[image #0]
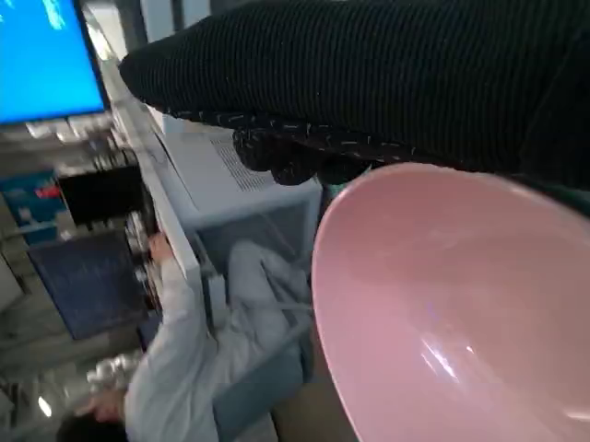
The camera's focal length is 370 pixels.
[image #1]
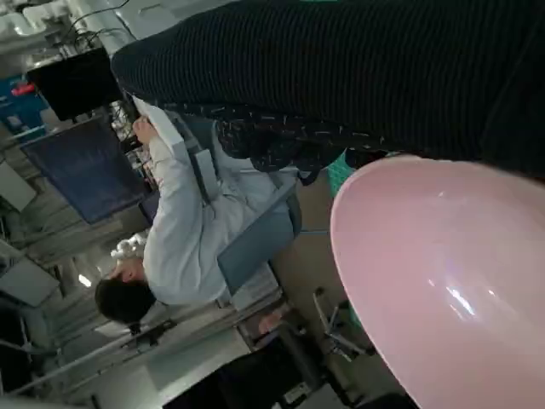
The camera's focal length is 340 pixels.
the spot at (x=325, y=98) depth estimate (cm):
6.6
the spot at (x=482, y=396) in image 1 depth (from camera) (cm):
19.3
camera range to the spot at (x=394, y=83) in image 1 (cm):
6.0
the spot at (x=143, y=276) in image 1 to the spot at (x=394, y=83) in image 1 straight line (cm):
111.7
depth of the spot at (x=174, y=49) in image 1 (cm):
7.7
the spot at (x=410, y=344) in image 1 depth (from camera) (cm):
22.2
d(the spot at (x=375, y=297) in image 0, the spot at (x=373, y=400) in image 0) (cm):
5.2
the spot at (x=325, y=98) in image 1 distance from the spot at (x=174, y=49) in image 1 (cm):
3.7
